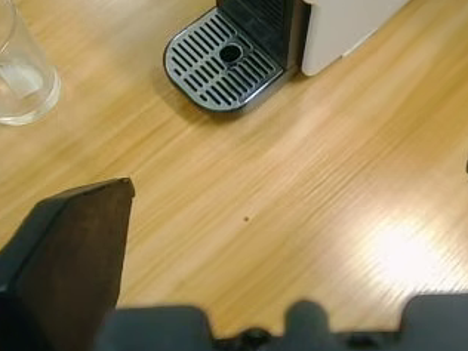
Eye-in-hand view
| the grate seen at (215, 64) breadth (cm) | 8 |
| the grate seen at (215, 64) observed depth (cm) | 36 |
